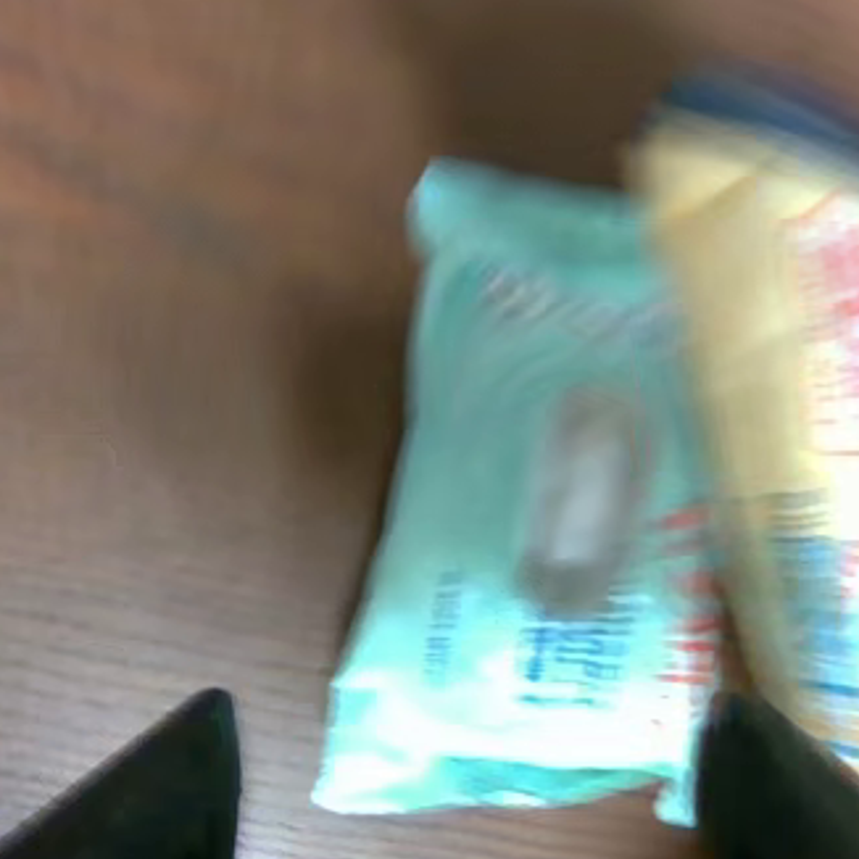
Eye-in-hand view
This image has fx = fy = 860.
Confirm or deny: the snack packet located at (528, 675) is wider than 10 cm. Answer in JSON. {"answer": false}
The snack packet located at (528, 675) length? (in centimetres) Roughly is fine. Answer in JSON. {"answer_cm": 13}
